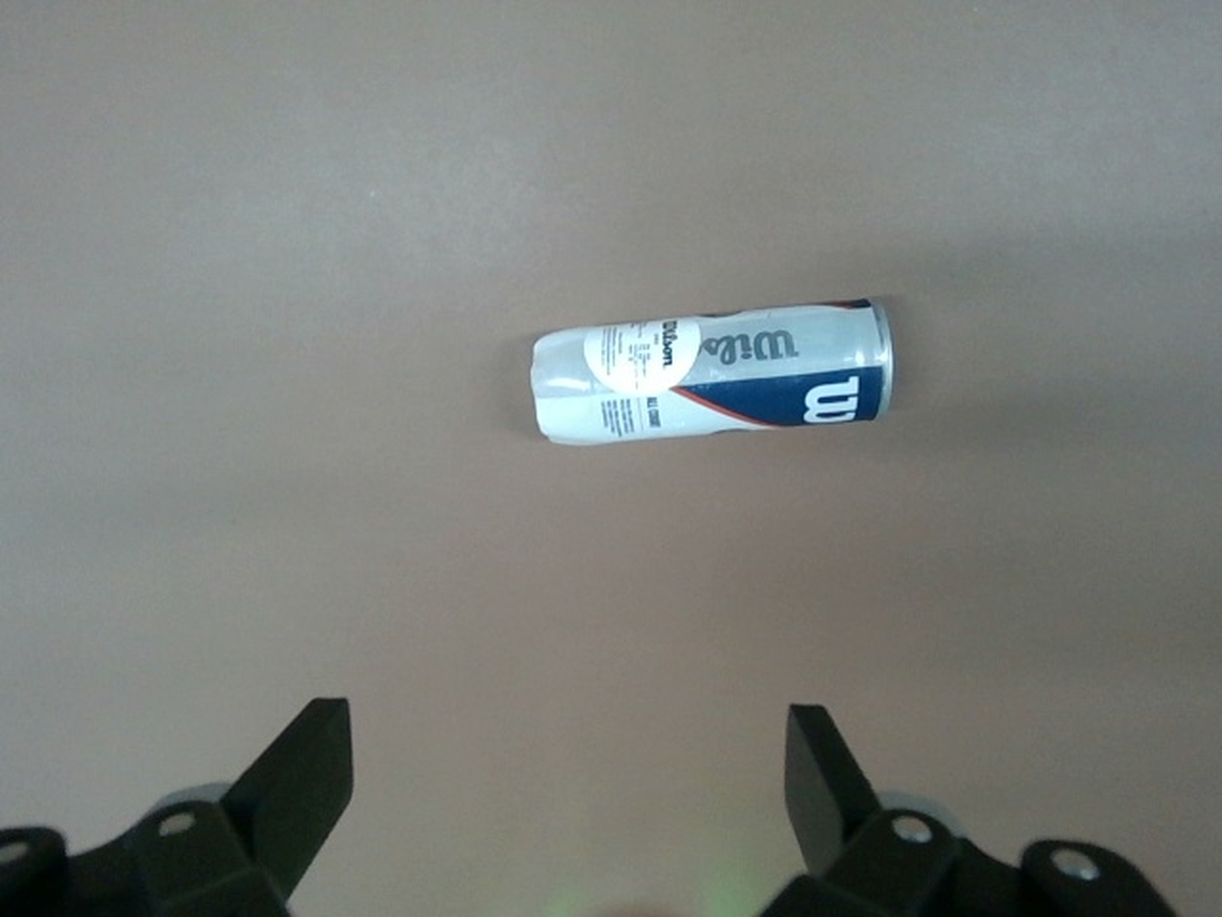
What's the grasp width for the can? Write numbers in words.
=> Seven centimetres
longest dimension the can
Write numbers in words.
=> Twenty-one centimetres
